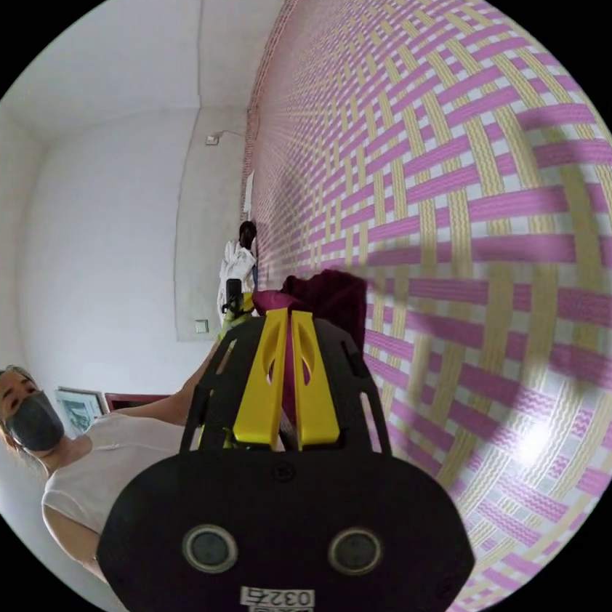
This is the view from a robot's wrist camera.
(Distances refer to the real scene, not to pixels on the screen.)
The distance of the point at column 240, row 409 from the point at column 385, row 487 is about 5 cm.
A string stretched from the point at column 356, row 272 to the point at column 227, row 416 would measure 19 cm.
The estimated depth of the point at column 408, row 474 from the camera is 4 cm.
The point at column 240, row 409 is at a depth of 6 cm.
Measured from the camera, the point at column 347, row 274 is 23 cm away.
